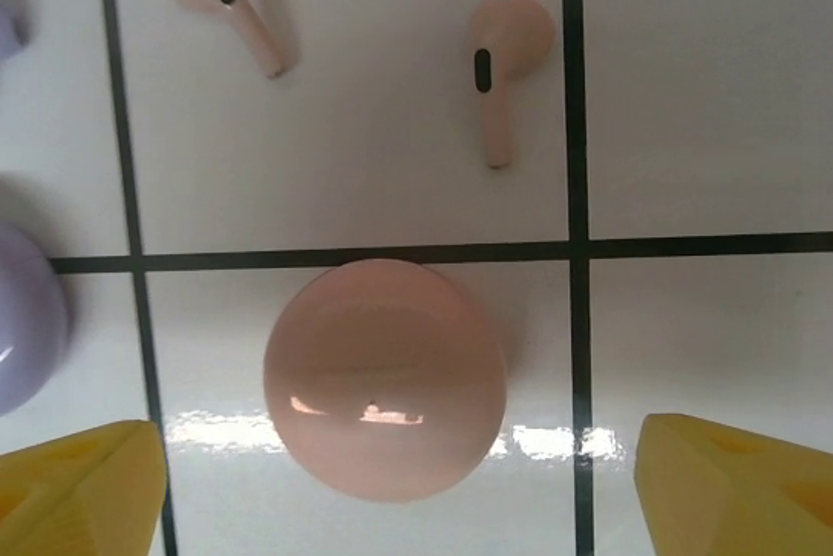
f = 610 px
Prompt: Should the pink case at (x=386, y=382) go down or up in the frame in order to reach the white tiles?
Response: up

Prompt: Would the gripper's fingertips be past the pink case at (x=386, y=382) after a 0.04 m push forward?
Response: yes

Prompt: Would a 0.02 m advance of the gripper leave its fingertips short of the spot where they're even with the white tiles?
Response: yes

